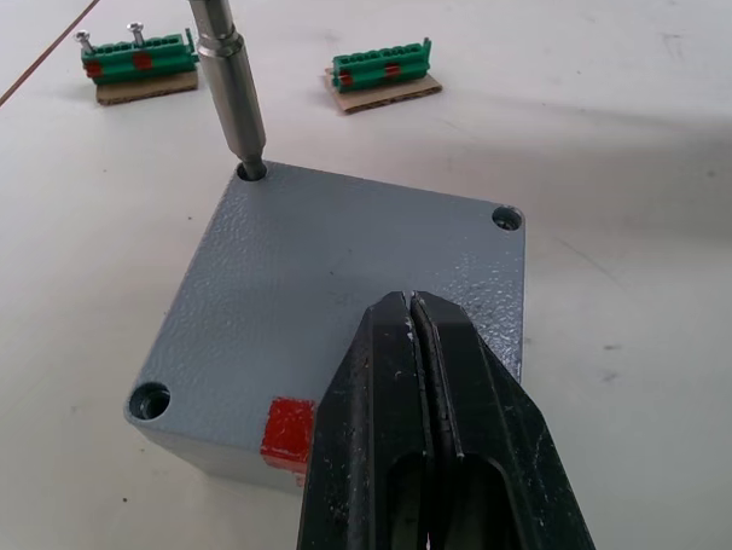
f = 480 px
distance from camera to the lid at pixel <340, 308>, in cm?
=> 10.6
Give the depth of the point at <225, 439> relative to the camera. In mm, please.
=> 90
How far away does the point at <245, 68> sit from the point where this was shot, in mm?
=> 101
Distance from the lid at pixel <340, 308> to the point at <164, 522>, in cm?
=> 7.9
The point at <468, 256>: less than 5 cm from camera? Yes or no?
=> no
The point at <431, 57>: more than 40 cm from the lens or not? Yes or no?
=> no
